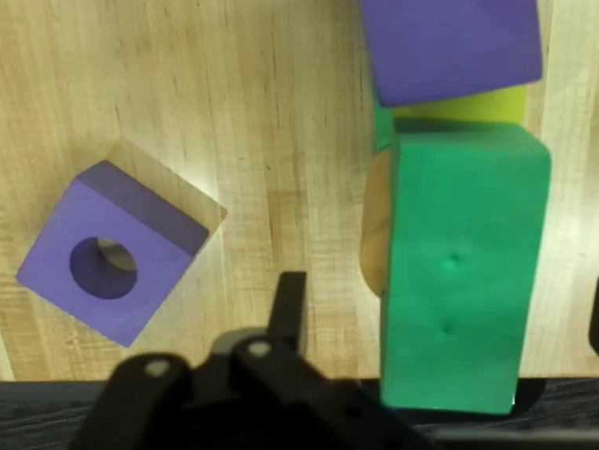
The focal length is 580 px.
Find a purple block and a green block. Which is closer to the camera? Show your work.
Purple block: pixel (109, 207), depth ≈ 30.8 cm
Green block: pixel (469, 169), depth ≈ 13.7 cm
Depths: 13.7 < 30.8
Closer to the camera: green block
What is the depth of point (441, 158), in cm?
13.6
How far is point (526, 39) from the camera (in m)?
0.124
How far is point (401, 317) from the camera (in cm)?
15.1
